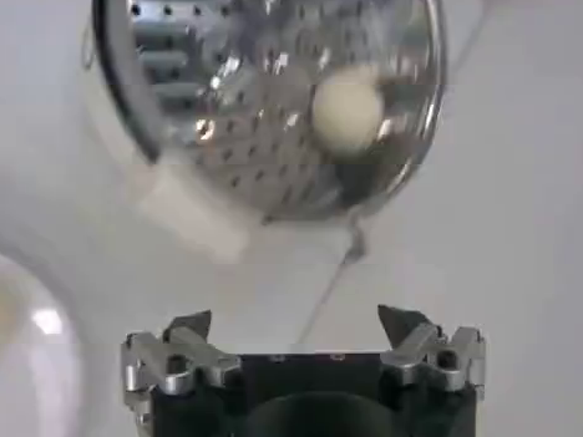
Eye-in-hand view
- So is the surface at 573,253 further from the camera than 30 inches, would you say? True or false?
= false
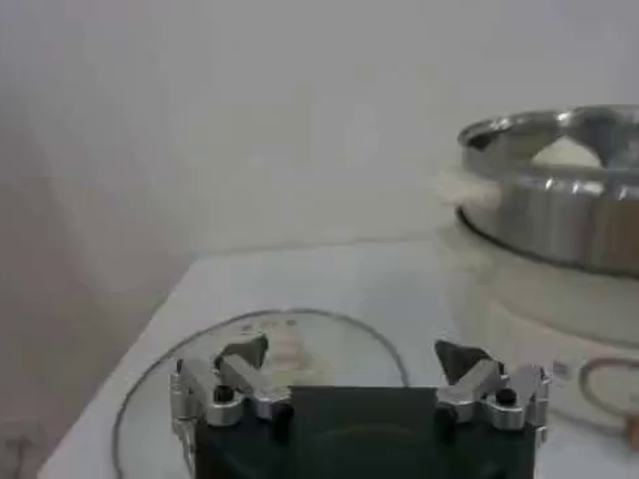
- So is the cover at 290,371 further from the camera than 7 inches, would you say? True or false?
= true
